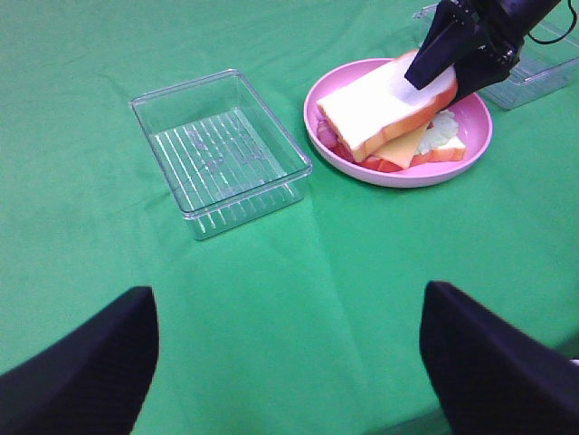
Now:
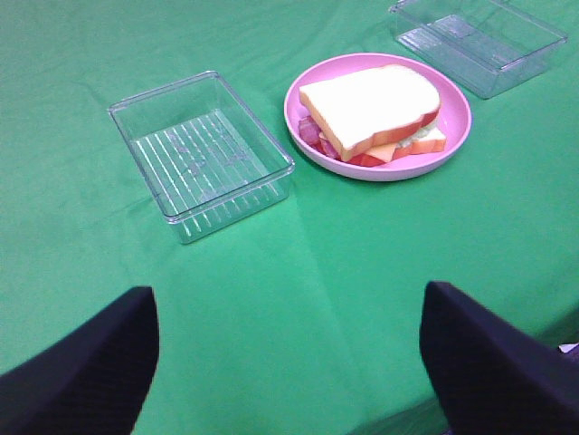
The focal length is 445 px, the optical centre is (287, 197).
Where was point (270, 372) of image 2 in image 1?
[278, 373]
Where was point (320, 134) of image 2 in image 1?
[338, 138]
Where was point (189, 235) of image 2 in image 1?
[204, 231]
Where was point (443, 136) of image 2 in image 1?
[463, 145]
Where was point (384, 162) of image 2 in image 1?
[401, 168]
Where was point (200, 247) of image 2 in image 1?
[214, 244]
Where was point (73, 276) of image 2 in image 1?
[88, 266]
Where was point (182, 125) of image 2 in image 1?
[201, 122]
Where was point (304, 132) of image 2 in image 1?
[322, 135]
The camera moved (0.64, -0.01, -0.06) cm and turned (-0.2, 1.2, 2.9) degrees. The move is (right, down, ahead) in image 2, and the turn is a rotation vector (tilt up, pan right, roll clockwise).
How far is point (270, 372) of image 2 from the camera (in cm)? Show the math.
Same point in image 1: (278, 373)
Lens distortion: small
Corrected for the turn = (278, 373) rotated by (0.2, -1.2, -2.9) degrees = (278, 372)
Disparity in x = 278 - 270 = 8 px, too small to triangulate
Depth ≈ 35.3 cm
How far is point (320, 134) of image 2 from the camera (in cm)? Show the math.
Same point in image 1: (338, 138)
Lens distortion: small
Corrected for the turn = (338, 138) rotated by (0.2, -1.2, -2.9) degrees = (326, 134)
Disparity in x = 326 - 320 = 6 px, too small to triangulate
Depth ≈ 49.4 cm
